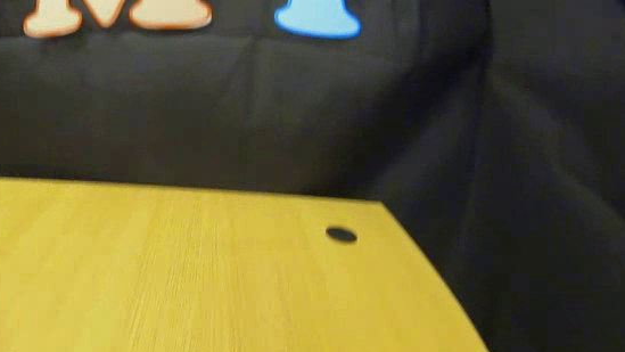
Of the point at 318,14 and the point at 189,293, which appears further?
the point at 318,14

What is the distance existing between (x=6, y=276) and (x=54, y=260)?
7.4 centimetres

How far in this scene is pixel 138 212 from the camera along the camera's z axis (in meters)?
0.587

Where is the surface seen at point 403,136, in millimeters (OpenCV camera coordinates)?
(211, -104, 828)

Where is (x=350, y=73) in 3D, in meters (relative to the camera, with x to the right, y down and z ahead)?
(0.092, -0.229, 0.740)

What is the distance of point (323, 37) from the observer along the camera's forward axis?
0.700m

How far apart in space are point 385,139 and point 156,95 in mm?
478

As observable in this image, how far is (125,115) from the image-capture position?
0.640m

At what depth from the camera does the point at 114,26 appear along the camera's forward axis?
57.7cm

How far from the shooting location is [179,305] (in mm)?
390

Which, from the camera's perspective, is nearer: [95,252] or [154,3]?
[95,252]

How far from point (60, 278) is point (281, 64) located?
0.565m

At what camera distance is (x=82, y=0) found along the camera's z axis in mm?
541

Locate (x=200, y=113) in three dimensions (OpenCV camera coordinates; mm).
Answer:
(-201, -137, 684)

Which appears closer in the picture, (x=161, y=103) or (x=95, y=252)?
(x=95, y=252)

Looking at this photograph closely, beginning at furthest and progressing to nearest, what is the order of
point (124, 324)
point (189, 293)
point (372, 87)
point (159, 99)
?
point (372, 87) > point (159, 99) > point (189, 293) > point (124, 324)

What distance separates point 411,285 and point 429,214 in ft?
1.329

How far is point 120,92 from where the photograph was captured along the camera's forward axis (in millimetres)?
622

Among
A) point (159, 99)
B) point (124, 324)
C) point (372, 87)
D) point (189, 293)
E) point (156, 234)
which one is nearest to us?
point (124, 324)

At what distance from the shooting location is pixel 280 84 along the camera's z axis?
2.325 ft

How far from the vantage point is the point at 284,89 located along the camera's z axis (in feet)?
2.342

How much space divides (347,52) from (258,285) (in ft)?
1.726

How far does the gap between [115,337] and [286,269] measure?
0.271 meters
